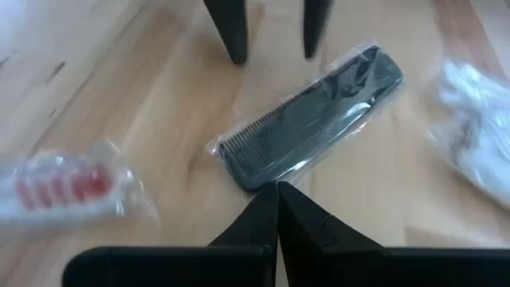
Q: Is the width of the black comb too great for fingers that open to 0.01 m?
[A] No
[B] Yes
A: B
Q: The black comb stays where it is. Does the red-and-white packet need to be moved left or right to reach it?
[A] right
[B] left
A: A
Q: relative to the black comb, is the red-and-white packet down or up in the photo
[A] down
[B] up
A: A
